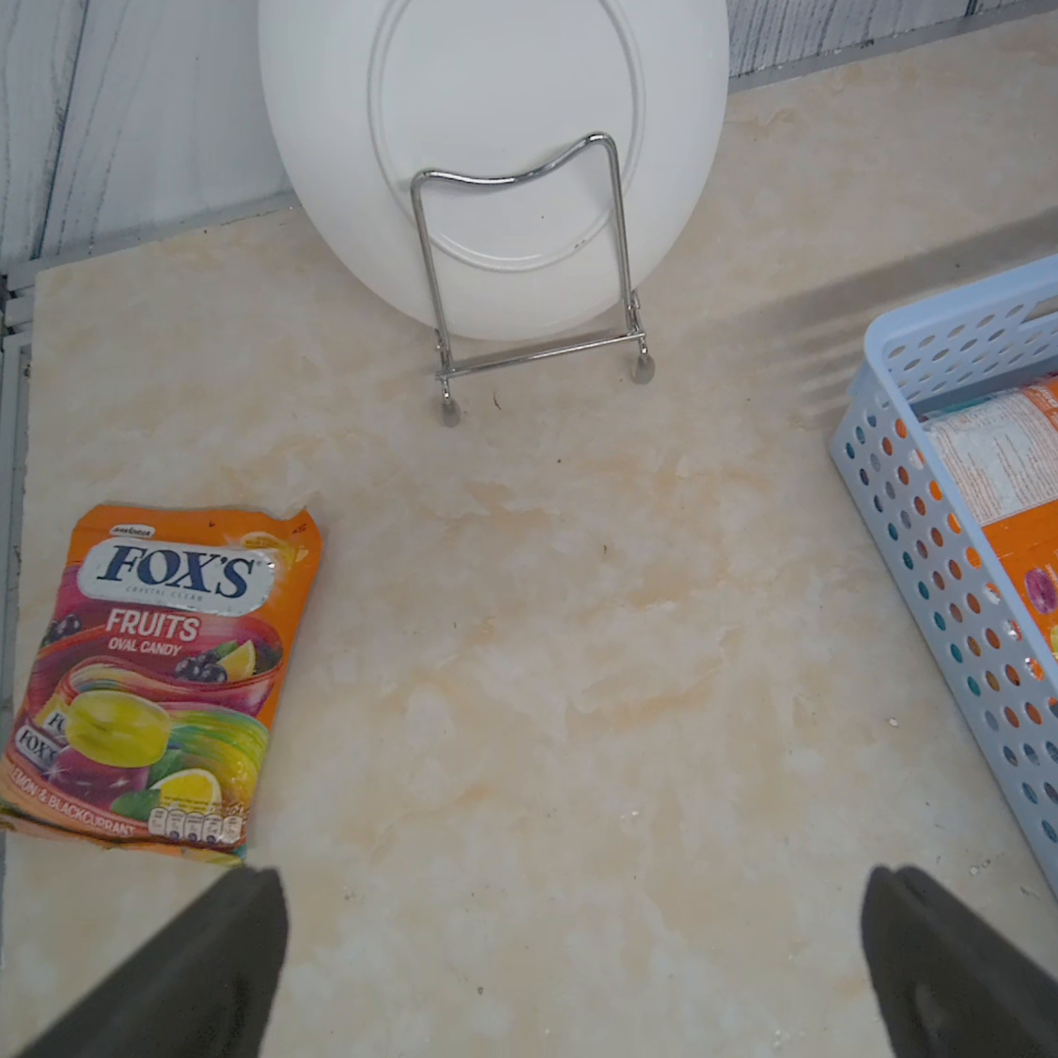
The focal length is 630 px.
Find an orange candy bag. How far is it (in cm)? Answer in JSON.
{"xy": [147, 715], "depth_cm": 28.9}
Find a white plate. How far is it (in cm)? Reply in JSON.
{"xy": [453, 50], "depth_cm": 24.0}
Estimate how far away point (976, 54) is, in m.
0.430
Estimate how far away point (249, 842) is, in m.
0.292
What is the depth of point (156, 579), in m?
0.311
